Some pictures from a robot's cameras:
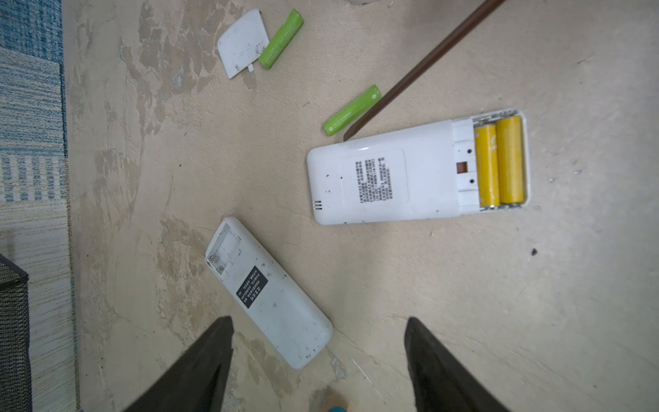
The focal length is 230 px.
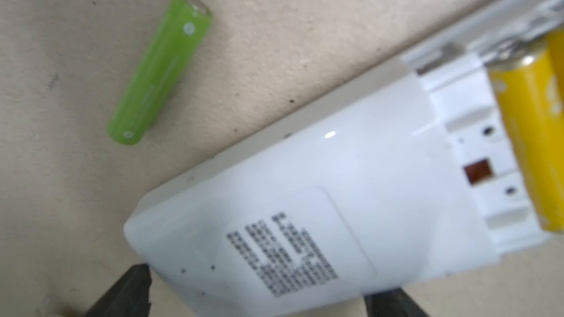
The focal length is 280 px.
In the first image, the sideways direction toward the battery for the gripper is right.
